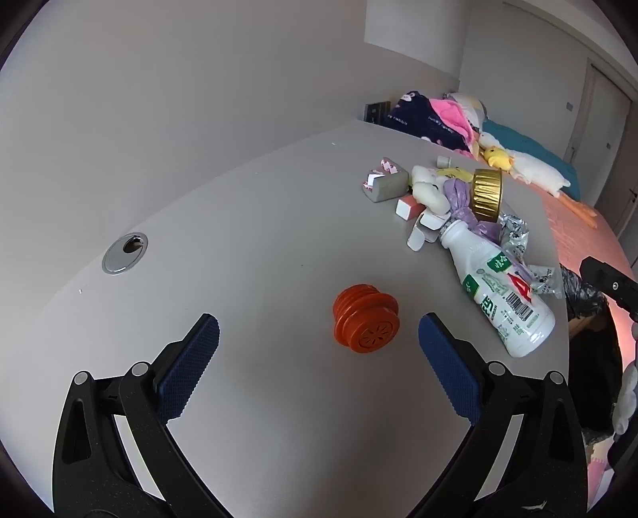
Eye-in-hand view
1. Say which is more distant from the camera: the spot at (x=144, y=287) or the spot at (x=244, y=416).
spot at (x=144, y=287)
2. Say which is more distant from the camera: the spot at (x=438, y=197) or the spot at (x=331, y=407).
spot at (x=438, y=197)
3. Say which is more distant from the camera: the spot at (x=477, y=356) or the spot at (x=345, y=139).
spot at (x=345, y=139)
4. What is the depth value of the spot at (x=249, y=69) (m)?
0.261
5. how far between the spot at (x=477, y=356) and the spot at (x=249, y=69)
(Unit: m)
0.383
